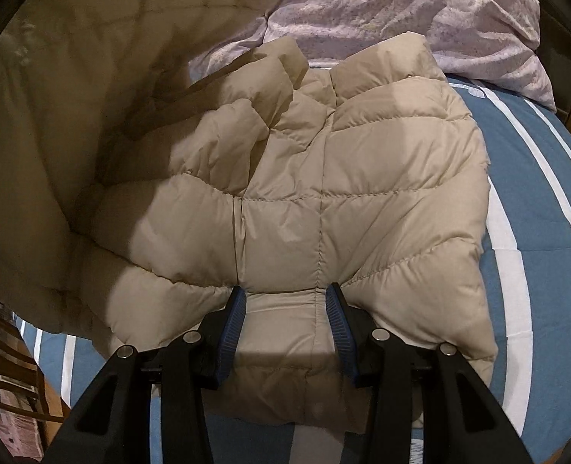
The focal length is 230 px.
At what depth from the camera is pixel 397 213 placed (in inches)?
3.99

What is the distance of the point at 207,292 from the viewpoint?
116 mm

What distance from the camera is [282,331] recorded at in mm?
106

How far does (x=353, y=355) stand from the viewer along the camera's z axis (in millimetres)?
69

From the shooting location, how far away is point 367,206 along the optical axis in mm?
109

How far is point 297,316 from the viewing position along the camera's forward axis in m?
0.112

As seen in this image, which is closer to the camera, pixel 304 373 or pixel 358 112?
pixel 304 373

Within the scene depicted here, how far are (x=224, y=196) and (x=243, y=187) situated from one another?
14 mm

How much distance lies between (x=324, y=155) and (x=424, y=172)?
2.22 inches

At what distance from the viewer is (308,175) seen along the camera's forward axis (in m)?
0.126

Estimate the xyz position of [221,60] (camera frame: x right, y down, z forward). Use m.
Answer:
(-0.109, -0.292, 0.307)

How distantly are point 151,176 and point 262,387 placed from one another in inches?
4.95

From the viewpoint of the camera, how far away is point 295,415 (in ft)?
0.288

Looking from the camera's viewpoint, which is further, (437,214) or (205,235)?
(205,235)

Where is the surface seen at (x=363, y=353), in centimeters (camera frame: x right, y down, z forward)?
(2.7, 4.2, 6.9)

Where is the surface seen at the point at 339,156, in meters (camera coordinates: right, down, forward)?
(0.030, -0.041, 0.121)

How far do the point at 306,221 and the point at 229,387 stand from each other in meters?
0.090

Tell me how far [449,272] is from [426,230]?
0.073 ft

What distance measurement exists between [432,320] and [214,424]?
132mm

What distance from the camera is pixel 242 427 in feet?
0.319

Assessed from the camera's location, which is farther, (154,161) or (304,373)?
(154,161)
